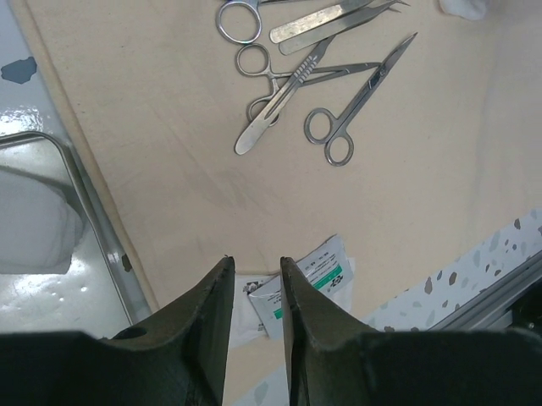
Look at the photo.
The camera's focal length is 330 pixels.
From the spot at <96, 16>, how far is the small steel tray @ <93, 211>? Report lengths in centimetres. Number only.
11.3
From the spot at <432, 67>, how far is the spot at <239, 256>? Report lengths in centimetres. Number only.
24.5
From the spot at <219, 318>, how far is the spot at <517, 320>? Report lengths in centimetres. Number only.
50.8
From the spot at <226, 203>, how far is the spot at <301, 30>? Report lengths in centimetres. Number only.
13.7
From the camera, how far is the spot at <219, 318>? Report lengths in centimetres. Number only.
9.9
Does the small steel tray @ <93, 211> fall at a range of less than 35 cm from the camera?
Yes.
